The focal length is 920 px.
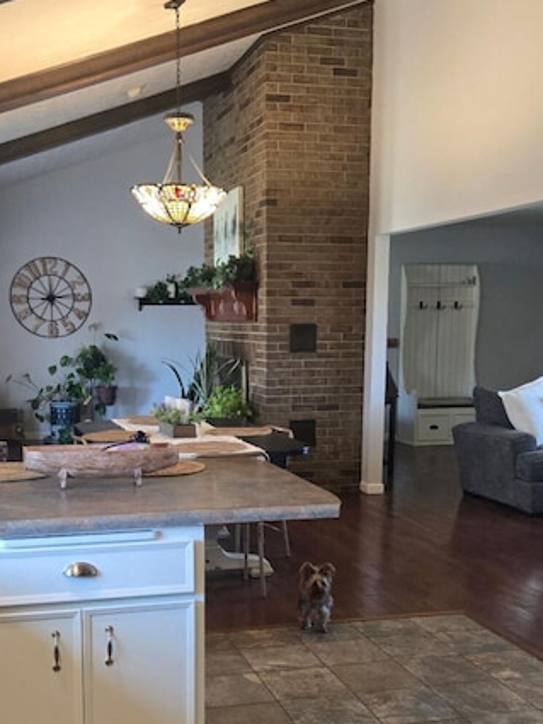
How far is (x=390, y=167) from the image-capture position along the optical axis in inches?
277

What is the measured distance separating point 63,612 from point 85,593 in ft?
0.25

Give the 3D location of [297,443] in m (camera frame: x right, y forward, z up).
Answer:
(0.14, 5.08, -0.46)

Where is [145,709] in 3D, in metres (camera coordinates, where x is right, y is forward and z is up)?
(-0.35, 2.43, -0.96)

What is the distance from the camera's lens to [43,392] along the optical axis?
364 inches

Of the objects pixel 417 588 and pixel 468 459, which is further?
pixel 468 459

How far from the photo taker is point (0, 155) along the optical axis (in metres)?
7.57

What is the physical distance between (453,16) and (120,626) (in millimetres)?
5048

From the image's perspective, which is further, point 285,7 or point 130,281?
point 130,281

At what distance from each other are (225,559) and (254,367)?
255 cm

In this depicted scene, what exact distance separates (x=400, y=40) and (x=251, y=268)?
1922 millimetres

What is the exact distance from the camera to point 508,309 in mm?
9982

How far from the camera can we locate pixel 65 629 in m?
2.35

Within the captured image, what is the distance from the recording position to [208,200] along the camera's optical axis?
20.2 ft

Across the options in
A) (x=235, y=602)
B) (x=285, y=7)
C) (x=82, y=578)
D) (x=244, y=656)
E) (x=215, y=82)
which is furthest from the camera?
(x=215, y=82)

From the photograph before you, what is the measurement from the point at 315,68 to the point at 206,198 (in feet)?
5.85

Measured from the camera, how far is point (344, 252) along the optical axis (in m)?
7.29

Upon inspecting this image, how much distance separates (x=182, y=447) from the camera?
4.25 m

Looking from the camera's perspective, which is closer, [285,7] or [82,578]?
[82,578]

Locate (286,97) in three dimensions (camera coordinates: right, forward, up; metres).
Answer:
(0.11, 7.24, 1.95)

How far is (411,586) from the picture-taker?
478 cm

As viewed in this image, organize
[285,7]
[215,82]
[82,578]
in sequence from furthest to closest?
[215,82] > [285,7] > [82,578]

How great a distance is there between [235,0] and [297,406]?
2.82 metres
